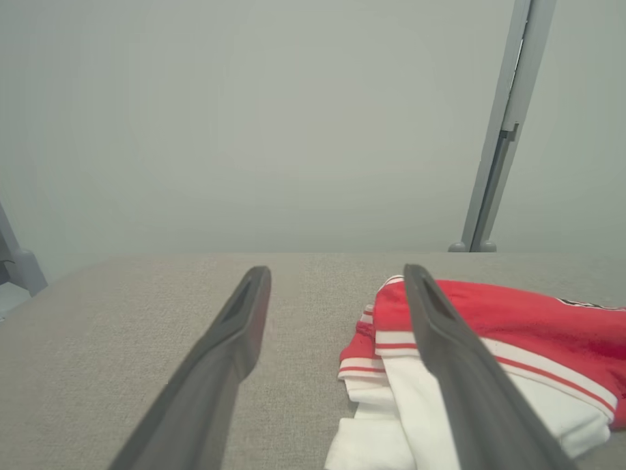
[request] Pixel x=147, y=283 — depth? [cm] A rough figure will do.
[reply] 40
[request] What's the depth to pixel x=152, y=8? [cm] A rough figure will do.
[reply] 56
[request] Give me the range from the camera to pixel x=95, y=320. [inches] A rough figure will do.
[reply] 13
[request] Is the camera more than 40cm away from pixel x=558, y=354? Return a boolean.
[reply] False
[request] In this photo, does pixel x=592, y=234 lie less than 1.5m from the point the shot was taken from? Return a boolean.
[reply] True
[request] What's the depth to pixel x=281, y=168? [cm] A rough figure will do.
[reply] 68
